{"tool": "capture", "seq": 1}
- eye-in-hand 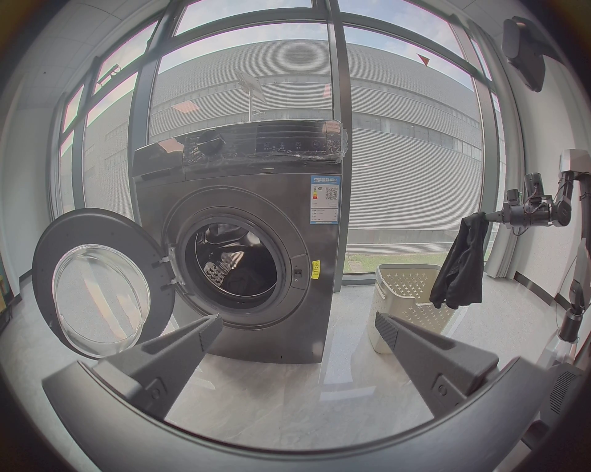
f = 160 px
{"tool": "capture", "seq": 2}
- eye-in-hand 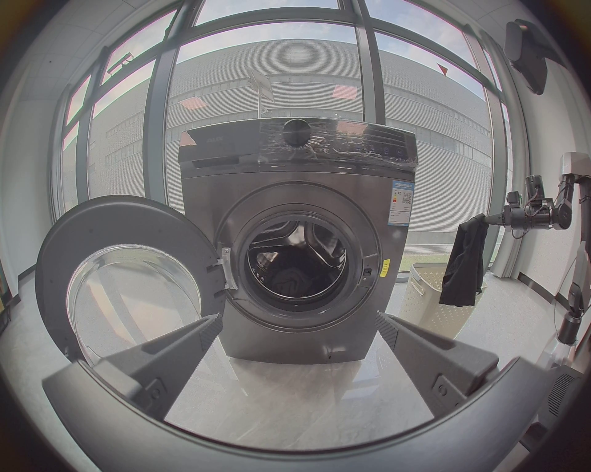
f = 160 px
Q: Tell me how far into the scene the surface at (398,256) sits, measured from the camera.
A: 39.2 cm
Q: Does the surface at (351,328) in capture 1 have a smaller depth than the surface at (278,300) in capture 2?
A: no
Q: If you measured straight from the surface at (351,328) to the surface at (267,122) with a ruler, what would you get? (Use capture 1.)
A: 93.3 cm
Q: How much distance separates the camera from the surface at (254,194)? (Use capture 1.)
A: 35.6 cm
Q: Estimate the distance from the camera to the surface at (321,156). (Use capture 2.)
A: 31.5 cm
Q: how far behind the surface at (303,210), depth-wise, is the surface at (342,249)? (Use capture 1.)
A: 58.8 cm
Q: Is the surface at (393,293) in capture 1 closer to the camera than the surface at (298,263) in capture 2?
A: yes
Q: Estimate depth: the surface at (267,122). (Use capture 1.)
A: 30.8 cm
